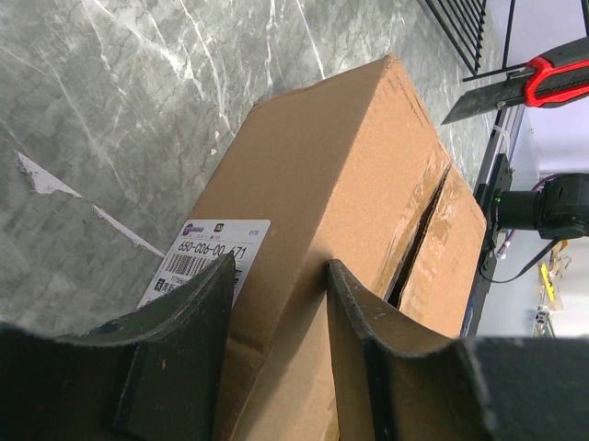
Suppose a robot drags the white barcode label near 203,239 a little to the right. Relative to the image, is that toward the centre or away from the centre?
Toward the centre.

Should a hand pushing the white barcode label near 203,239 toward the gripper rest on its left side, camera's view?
Yes.

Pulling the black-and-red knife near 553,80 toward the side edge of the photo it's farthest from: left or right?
Left.

